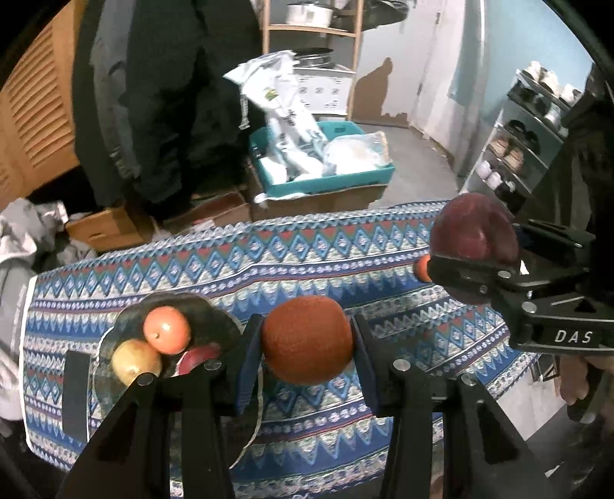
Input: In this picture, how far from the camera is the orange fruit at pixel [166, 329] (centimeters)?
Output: 23.8 centimeters, roughly.
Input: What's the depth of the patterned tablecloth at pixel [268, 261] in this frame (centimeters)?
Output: About 32.8 centimeters.
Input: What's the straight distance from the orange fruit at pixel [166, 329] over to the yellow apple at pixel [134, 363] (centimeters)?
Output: Around 6.1 centimeters.
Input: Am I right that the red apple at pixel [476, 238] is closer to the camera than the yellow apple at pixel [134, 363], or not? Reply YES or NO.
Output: YES
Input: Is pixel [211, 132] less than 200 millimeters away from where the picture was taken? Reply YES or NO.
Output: NO
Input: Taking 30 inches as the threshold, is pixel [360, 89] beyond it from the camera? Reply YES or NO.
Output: YES
